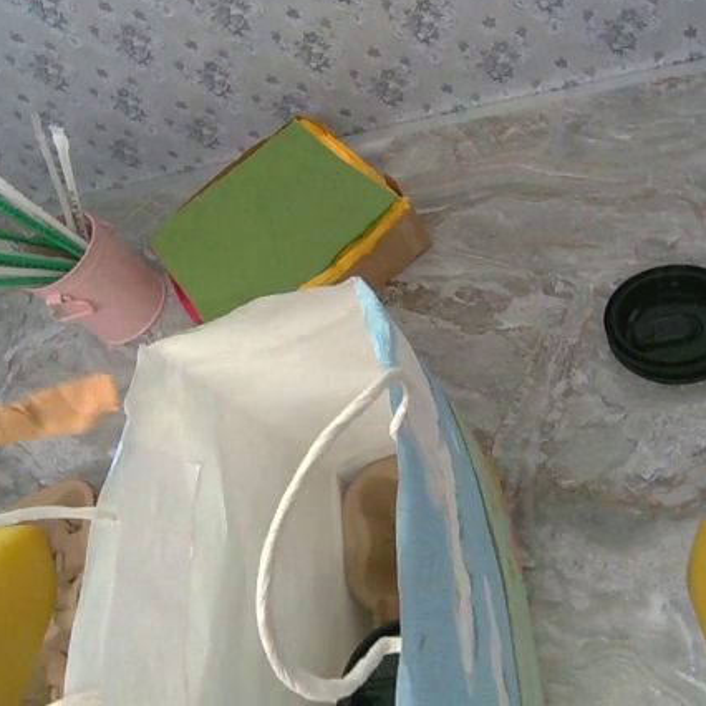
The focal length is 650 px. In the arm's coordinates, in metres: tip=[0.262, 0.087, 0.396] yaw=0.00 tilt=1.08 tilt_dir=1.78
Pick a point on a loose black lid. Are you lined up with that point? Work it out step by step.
Loose black lid: at (675, 322)
Spot straight below the gripper: (604, 696)
Offset right in the image ≈ 0.099 m
Offset up in the image ≈ 0.228 m
Image right, in the arm's axes = (cos(yaw), sin(yaw)) = (cos(0.00), sin(0.00)) = (1.000, 0.000)
Image up, in the arm's axes = (-sin(yaw), cos(yaw)) = (0.000, 1.000)
Move = offset right · image right + offset up · image up = 0.099 · (1.000, 0.000) + 0.228 · (0.000, 1.000) = (0.099, 0.228) m
New position = tip + move = (0.262, 0.087) + (0.099, 0.228) = (0.361, 0.315) m
Length of the move = √(0.099² + 0.228²) = 0.249 m
Lined up (within 0.02 m)? 0.249 ≥ 0.02, so no
